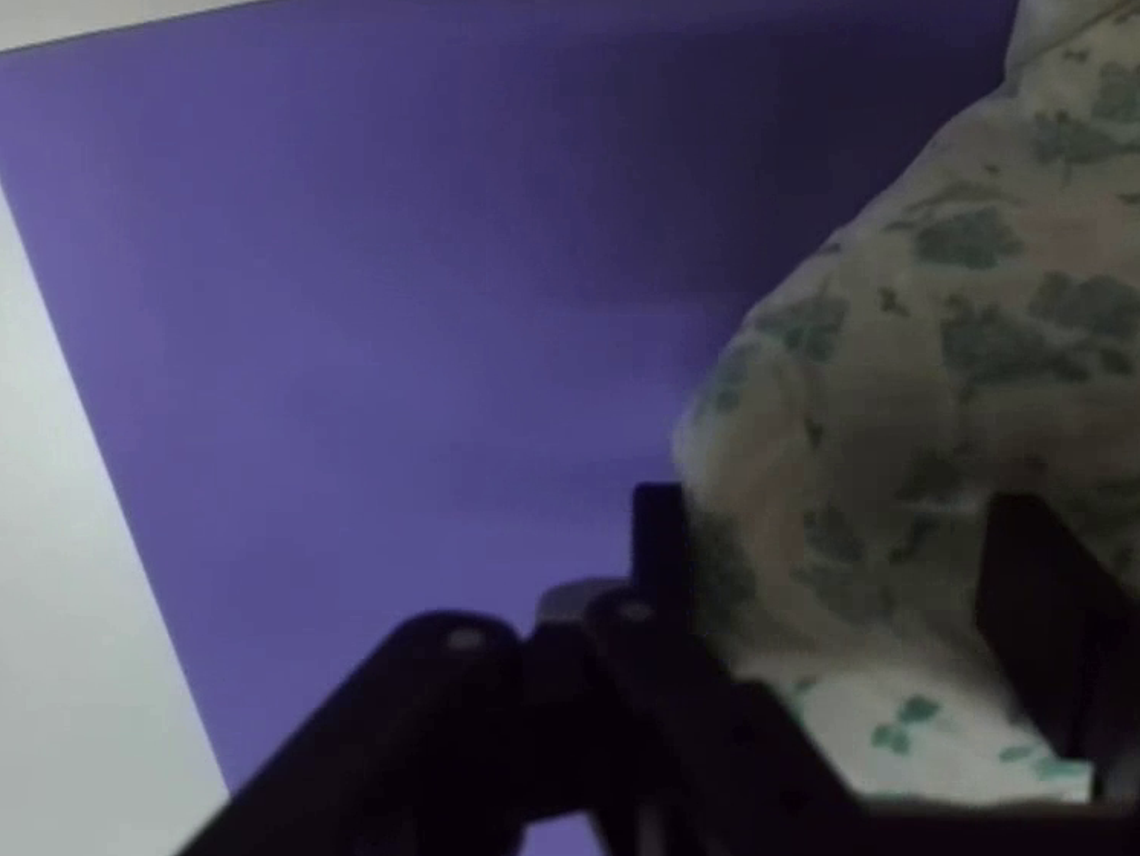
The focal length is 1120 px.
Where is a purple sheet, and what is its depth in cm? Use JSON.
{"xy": [419, 202], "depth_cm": 20.9}
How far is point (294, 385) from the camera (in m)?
0.221
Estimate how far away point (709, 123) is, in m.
0.206
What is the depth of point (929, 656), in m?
0.157
